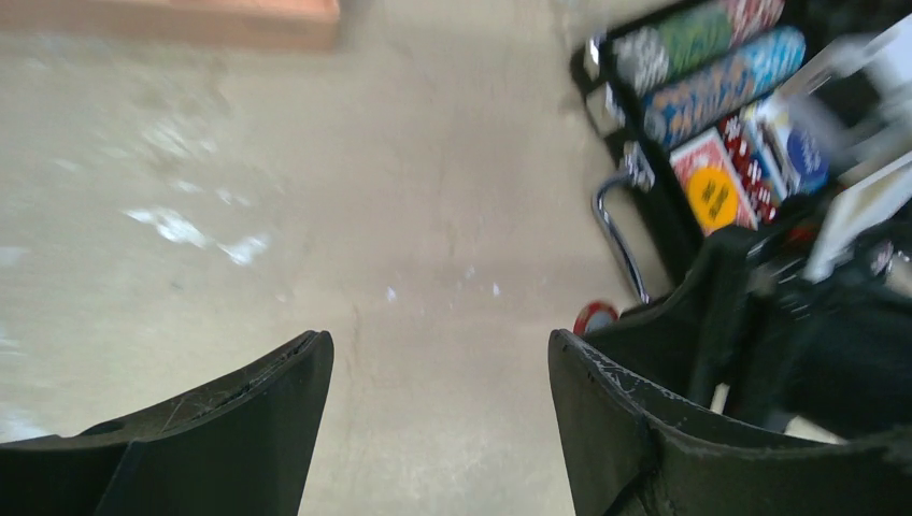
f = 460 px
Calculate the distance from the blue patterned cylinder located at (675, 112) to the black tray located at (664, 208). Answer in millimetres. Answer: 67
